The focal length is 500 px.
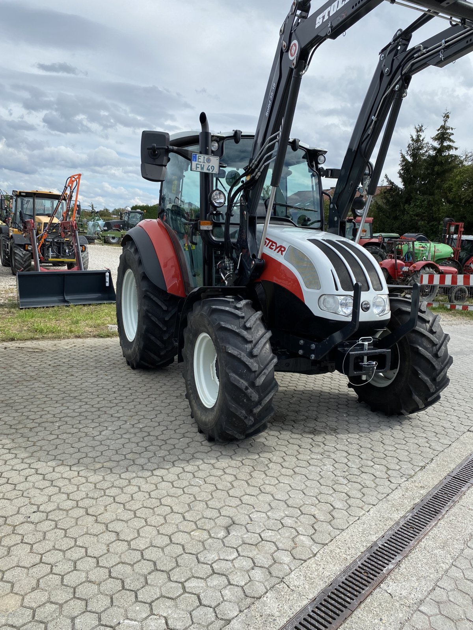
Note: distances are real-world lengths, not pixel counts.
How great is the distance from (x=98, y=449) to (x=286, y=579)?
1770 millimetres

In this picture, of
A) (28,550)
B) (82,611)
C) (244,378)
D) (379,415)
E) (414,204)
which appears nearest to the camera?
(82,611)

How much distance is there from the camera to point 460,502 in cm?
317

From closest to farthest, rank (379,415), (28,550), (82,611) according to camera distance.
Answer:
1. (82,611)
2. (28,550)
3. (379,415)

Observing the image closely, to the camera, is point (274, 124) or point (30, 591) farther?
point (274, 124)

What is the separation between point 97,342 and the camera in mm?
6953

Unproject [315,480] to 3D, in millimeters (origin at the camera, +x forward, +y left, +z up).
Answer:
(3326, -525, -1099)

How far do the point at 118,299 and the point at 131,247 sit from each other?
0.74m

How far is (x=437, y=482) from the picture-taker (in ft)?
11.2

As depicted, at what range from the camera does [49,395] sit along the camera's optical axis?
15.4 feet

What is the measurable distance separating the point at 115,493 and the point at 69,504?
10.7 inches

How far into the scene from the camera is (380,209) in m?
32.0

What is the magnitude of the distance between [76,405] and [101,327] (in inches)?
135

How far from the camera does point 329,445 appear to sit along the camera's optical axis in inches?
152

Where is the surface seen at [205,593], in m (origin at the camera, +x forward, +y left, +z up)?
(2.25, 0.14, -1.25)

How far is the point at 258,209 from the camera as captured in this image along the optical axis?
444cm

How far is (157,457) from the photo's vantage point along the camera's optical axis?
3.51 m

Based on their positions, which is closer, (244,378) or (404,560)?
(404,560)

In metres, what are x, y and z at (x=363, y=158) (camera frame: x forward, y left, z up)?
(4.62, -1.17, 1.44)

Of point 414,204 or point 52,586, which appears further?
point 414,204

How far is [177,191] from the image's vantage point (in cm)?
529

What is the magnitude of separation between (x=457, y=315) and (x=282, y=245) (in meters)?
9.37

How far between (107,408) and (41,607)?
7.78 feet
